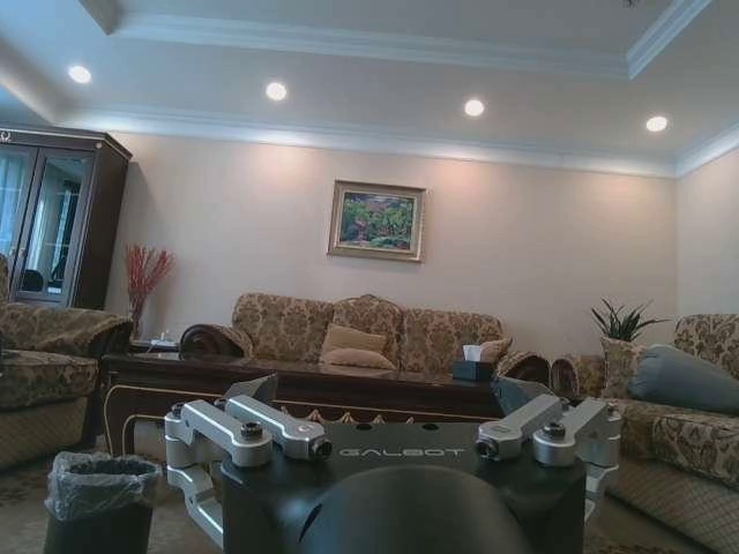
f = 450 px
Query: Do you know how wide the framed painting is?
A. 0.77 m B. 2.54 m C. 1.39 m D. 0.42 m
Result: A
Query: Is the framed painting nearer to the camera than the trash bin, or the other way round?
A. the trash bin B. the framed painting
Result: A
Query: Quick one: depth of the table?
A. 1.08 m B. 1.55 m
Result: B
